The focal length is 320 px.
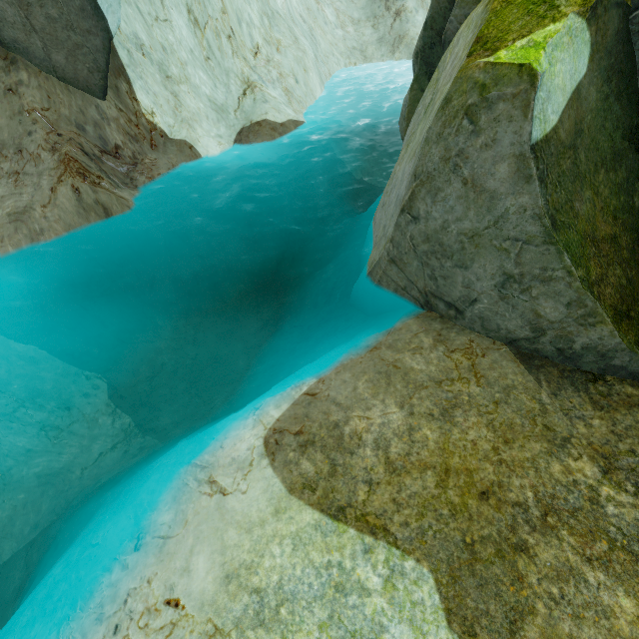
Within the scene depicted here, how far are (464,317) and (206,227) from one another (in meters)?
12.8

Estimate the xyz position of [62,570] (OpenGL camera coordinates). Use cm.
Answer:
(-463, -452, -575)

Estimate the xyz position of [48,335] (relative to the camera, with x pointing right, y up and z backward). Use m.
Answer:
(-10.05, -0.61, -11.84)

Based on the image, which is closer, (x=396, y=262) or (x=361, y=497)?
(x=361, y=497)

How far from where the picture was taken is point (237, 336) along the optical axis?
48.8 feet

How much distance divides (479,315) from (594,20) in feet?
16.5

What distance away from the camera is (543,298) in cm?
621

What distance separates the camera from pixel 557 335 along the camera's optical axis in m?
6.45

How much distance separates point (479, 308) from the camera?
6.98 meters

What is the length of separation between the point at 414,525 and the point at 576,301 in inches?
196

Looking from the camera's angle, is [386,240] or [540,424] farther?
[386,240]

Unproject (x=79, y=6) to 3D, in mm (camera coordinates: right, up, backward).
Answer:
(-8948, 11664, -11906)

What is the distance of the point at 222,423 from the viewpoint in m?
7.06

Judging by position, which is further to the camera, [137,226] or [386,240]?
[137,226]

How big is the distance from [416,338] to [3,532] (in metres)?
13.6

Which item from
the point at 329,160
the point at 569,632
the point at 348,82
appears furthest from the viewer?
the point at 348,82

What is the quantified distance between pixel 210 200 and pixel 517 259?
14188 millimetres

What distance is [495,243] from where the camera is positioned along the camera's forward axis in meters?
6.16

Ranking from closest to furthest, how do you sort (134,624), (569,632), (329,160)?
(569,632)
(134,624)
(329,160)

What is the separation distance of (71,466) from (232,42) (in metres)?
21.1

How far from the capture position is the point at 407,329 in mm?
7832

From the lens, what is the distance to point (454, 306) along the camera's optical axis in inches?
292

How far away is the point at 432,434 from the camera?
19.4 feet
